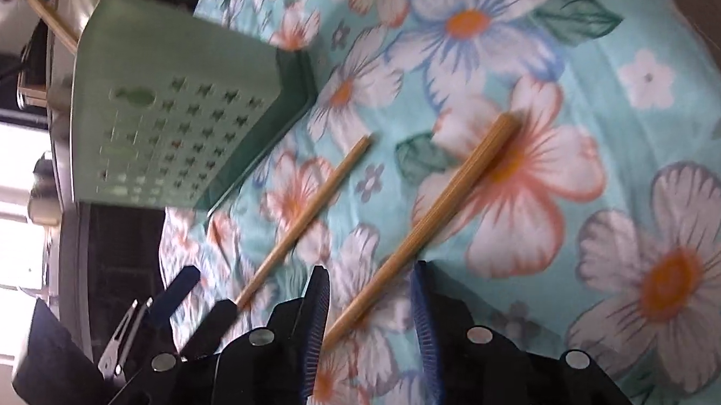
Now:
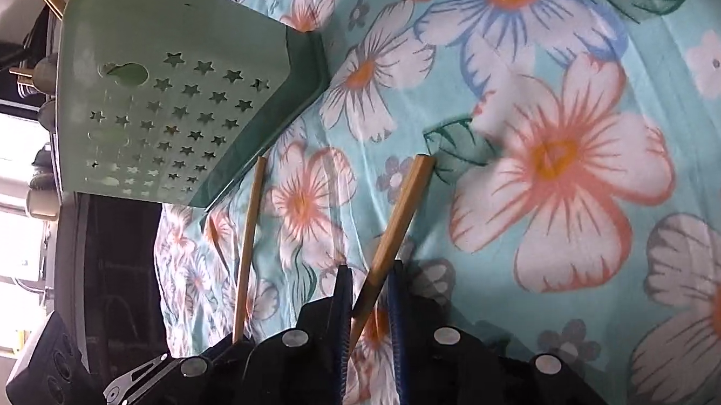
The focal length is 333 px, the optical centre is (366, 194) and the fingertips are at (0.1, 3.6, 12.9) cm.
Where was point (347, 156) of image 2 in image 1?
[333, 164]
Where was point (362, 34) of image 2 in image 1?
[344, 55]
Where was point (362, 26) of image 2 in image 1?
[344, 47]
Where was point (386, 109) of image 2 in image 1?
[363, 124]
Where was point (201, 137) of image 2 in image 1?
[203, 150]
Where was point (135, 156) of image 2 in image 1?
[143, 168]
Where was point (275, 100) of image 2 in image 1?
[269, 115]
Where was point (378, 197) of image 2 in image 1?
[355, 198]
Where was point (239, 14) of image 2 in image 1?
[234, 40]
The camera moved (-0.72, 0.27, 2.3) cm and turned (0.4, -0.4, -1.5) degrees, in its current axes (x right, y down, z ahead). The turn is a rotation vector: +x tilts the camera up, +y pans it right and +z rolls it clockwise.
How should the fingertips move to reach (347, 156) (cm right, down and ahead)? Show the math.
Match in image 1: (333, 164)
Lens distortion: small
Without the rotation = (333, 164) rotated by (-0.4, 0.4, 1.5) degrees = (336, 166)
Shift in x = 336 - 347 = -11 px
Pixels from centre = 336 - 366 = -30 px
Depth = (focal length * move right - pixels from centre * move ahead) / shift = (333 * (-0.72) - (-30) * 2.3) / (-11) = (-239.76 - (-69)) / (-11) = -170.76 / (-11) = 15.5 cm
Right of the camera = (x - centre x) * depth / focal length = (347 - 366) * 15.5 / 333 = -0.9 cm
Down from the camera = (y - centre y) * depth / focal length = (156 - 194) * 15.5 / 333 = -1.8 cm
From the fingertips = (right, down, depth) - fingertips = (-0.9, -1.8, 15.5) - (0.1, 3.6, 12.9) = (-1.0, -5.4, 2.6) cm
Between the fingers? no
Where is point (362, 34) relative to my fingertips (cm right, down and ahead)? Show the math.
Match in image 1: (344, 55)
Lens distortion: too large to triangulate
Estimated depth ≈ 15.0 cm
Right of the camera ≈ -0.2 cm
Down from the camera ≈ -7.8 cm
From the fingertips = (right, down, depth) - fingertips = (-0.2, -7.8, 15.0) - (0.1, 3.6, 12.9) = (-0.3, -11.4, 2.1) cm
Between the fingers? no
